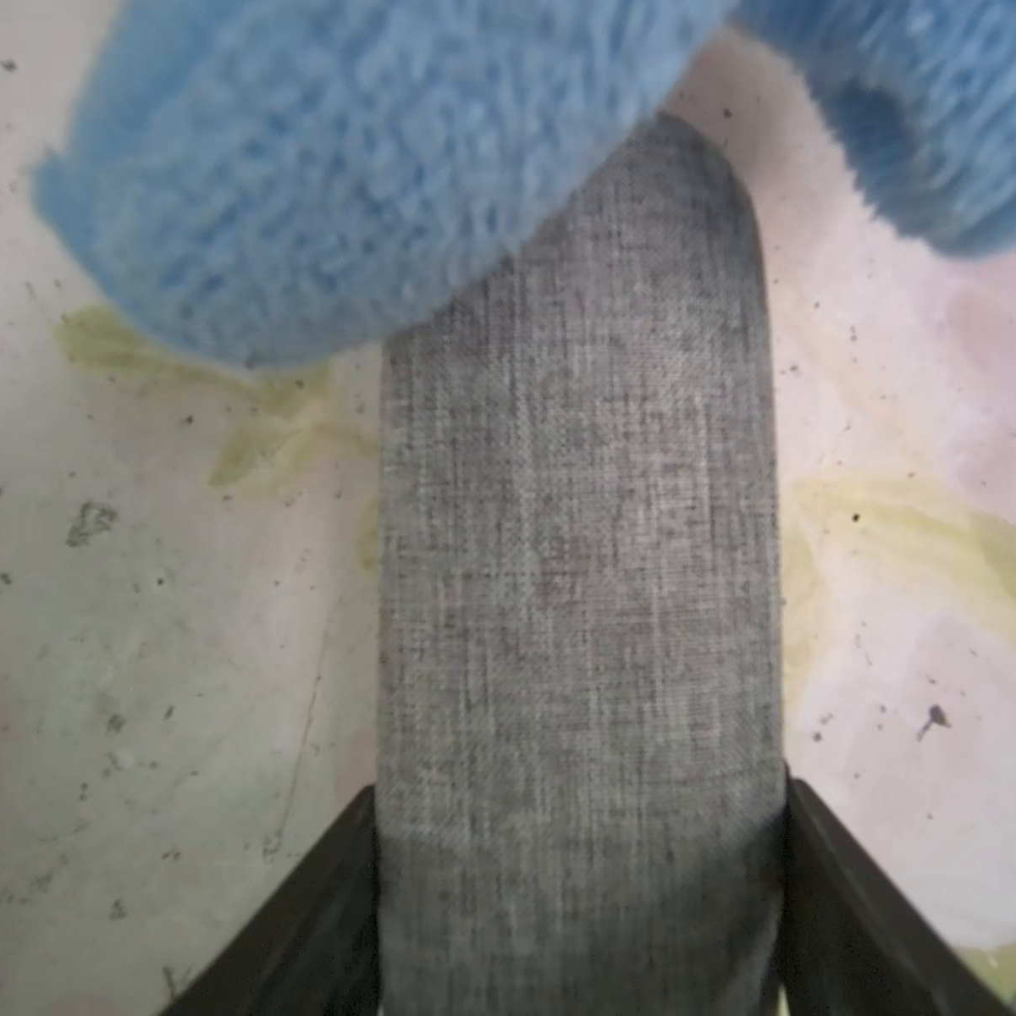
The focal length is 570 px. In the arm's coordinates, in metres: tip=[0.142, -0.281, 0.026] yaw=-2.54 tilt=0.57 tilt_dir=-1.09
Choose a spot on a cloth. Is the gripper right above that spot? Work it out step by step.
Cloth: pixel (580, 802)
Spot straight below the gripper: (586, 819)
Error right in the picture: about -0.002 m
Error up in the picture: about 0.010 m
Picture right, in the arm's axes = (cos(yaw), sin(yaw)) = (cos(-2.54), sin(-2.54)) = (-0.824, -0.566)
Picture up, in the arm's axes = (-sin(yaw), cos(yaw)) = (0.566, -0.824)
Move = error right * picture right + error up * picture up = -0.002 * (-0.824, -0.566) + 0.010 * (0.566, -0.824) = (0.007, -0.007) m
New position = tip + move = (0.142, -0.281) + (0.007, -0.007) = (0.149, -0.288) m
Distance to move = sqrt(0.007^2 + (-0.007)^2) = 0.010 m
Lined up (within 0.02 m)? 0.010 < 0.02, so yes
